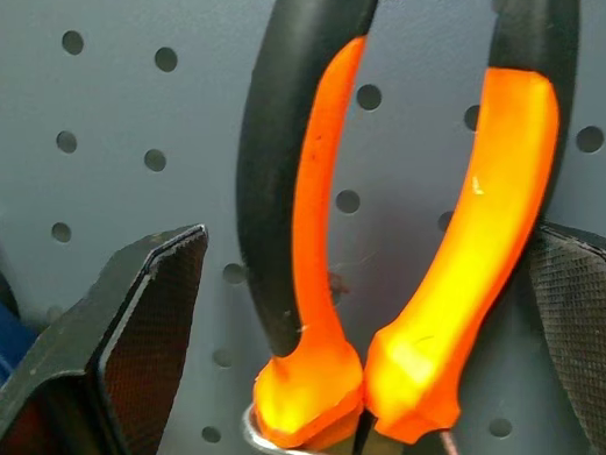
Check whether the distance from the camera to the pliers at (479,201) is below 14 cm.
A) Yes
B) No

A) Yes

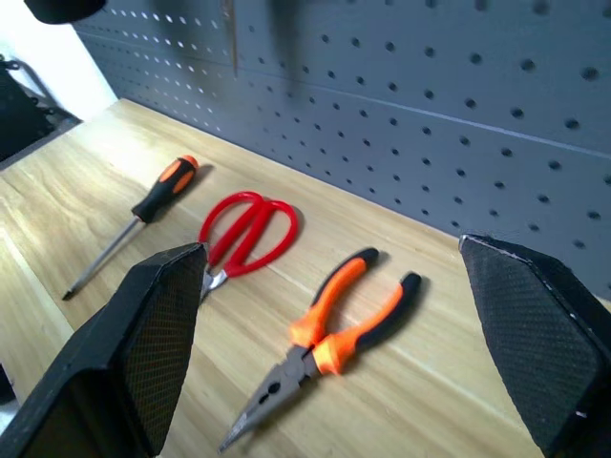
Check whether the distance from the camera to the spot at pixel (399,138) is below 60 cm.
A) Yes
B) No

A) Yes

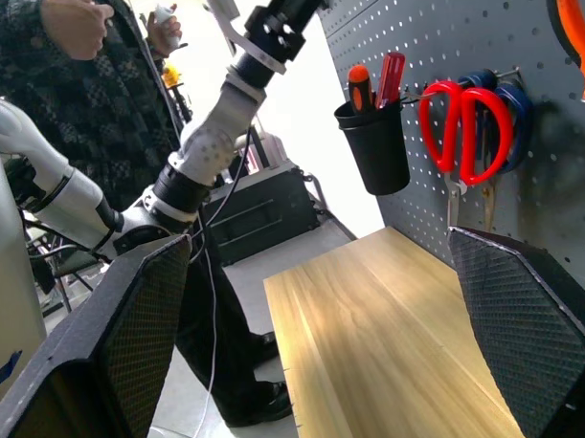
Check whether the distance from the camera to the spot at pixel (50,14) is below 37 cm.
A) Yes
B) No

B) No

